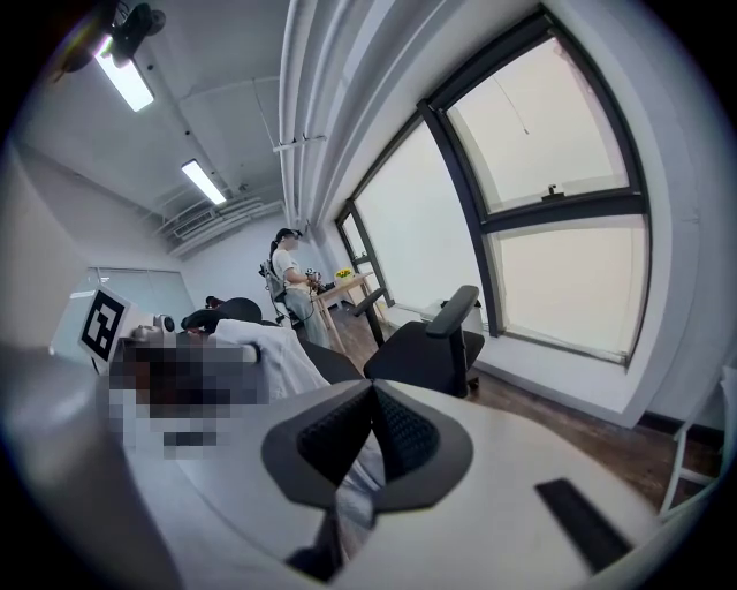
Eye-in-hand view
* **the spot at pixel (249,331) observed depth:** 0.5 ft
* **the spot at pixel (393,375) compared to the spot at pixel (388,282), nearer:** the spot at pixel (393,375)
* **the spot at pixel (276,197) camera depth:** 10.5 ft
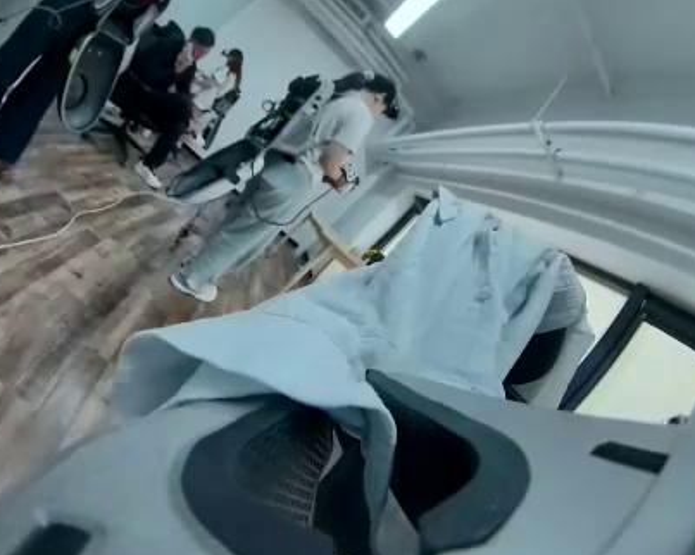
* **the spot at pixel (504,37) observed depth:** 5.4 ft
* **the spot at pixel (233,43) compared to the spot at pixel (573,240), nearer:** the spot at pixel (573,240)
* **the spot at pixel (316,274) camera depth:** 10.8 ft
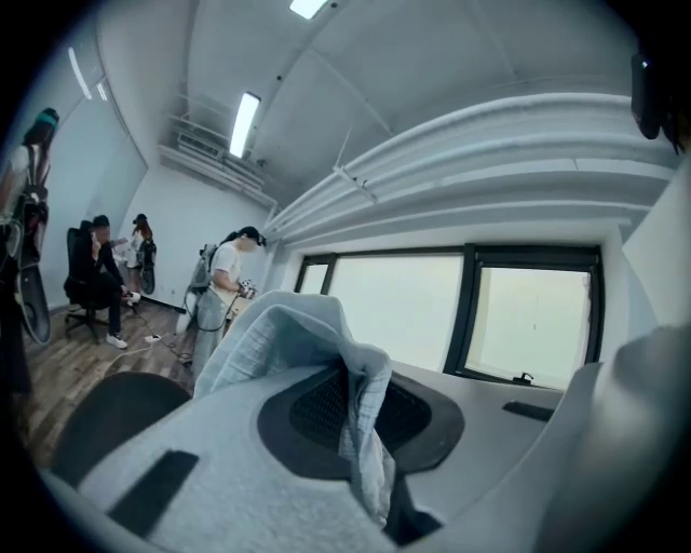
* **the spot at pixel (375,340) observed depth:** 4.8 ft
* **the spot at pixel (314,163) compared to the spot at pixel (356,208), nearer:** the spot at pixel (356,208)
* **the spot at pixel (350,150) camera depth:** 6.7 ft
